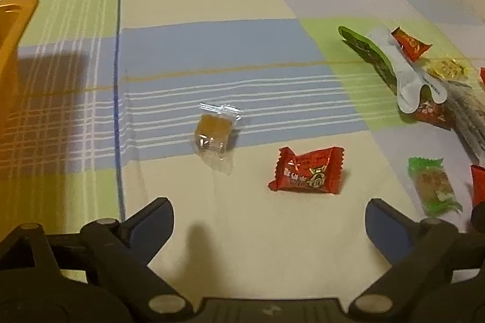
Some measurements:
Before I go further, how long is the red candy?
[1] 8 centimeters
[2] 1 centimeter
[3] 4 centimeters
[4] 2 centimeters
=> [3] 4 centimeters
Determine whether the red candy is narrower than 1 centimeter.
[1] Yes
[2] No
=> [2] No
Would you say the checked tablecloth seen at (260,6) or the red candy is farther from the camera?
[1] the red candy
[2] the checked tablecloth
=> [2] the checked tablecloth
